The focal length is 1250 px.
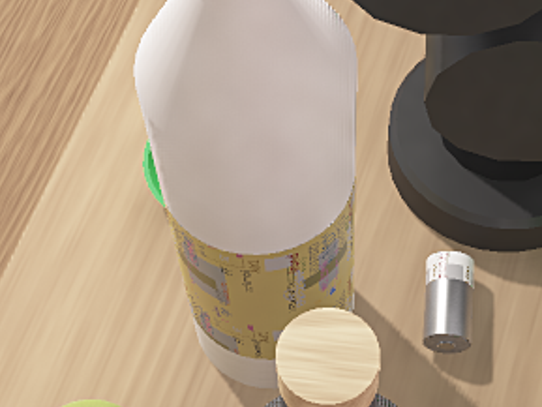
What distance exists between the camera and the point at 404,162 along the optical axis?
70.3 cm

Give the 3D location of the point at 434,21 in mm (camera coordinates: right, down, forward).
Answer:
(72, -80, 551)

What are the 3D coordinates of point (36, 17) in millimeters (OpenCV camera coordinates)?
(-371, -294, 2006)

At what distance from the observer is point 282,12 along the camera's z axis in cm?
45.0

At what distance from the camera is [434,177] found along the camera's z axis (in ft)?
2.281

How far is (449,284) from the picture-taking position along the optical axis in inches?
26.45

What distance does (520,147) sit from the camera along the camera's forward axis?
631 mm

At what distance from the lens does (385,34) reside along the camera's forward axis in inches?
31.11

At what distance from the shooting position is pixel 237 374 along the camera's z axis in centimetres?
66.8

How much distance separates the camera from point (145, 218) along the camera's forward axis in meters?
0.732
